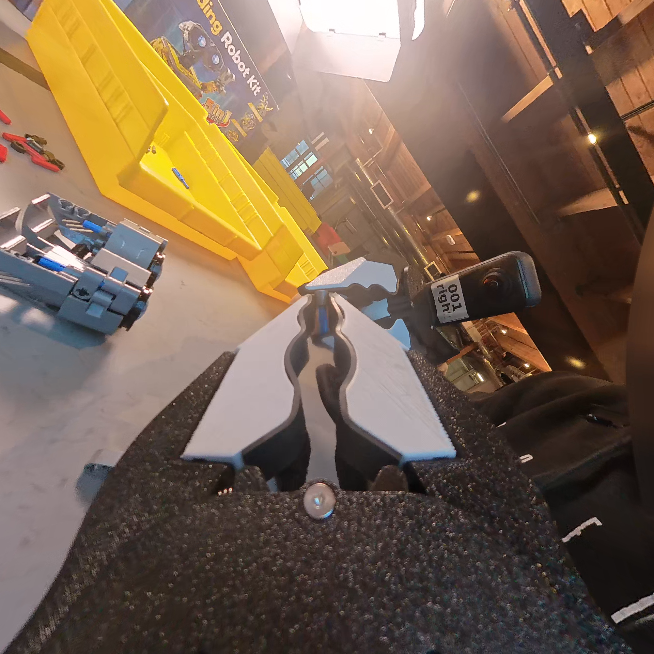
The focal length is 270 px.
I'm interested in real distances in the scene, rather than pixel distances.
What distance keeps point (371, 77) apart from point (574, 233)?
4.126 m

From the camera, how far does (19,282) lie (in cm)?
12.6

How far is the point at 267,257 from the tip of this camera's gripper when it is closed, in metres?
0.316

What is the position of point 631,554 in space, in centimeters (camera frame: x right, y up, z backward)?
(19.0, -14.2, -17.2)

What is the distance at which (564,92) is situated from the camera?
2.182 m

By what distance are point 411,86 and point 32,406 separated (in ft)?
14.856

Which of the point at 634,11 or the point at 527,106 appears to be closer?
the point at 634,11

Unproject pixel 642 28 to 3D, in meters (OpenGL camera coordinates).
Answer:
(2.184, 2.064, -1.897)

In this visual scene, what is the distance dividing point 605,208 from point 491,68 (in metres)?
1.883

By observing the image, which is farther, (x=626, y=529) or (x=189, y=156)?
(x=189, y=156)

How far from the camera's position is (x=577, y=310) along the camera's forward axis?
356.4cm

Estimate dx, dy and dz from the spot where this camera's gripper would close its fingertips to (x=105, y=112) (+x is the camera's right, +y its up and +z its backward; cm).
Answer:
(-20.1, 18.1, -9.7)

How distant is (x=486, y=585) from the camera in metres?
0.042

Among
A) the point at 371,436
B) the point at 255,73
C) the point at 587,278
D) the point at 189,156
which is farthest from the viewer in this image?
the point at 587,278

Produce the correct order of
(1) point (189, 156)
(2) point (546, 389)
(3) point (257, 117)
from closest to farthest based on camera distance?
(2) point (546, 389)
(1) point (189, 156)
(3) point (257, 117)

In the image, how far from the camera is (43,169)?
0.210 metres

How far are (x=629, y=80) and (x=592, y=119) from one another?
34.6cm

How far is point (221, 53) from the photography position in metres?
0.475

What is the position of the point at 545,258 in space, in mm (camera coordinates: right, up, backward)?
(2770, 870, -3478)

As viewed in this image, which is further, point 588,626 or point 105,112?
point 105,112

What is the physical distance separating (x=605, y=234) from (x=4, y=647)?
4526 mm

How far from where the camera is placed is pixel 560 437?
26.5cm

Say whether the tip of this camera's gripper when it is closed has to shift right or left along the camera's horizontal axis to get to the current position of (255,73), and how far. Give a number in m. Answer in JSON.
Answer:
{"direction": "left", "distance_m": 0.136}

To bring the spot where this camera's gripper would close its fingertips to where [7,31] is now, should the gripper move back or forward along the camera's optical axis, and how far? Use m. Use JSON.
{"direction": "forward", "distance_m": 0.140}

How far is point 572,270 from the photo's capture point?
348.4 centimetres

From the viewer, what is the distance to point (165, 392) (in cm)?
17.7

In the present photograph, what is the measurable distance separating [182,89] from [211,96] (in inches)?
3.85
